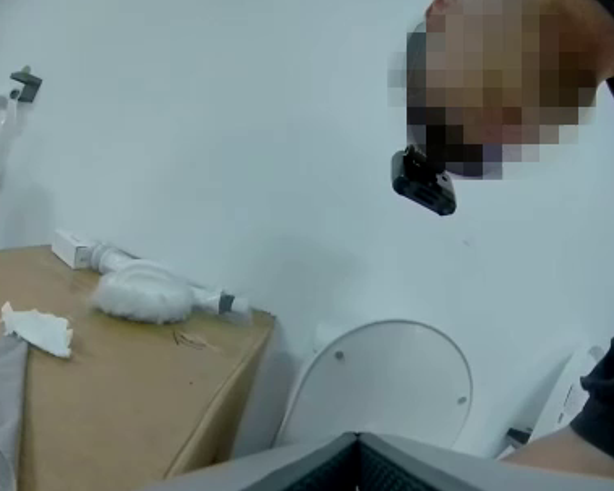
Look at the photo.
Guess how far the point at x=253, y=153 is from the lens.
24.3 inches
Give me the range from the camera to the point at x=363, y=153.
23.6 inches
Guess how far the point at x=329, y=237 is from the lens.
23.4 inches
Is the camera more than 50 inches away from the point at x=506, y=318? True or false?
false
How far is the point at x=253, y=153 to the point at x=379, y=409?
24.8 inches
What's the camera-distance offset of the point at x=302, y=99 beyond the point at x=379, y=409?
10.7 inches
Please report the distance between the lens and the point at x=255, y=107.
24.6 inches
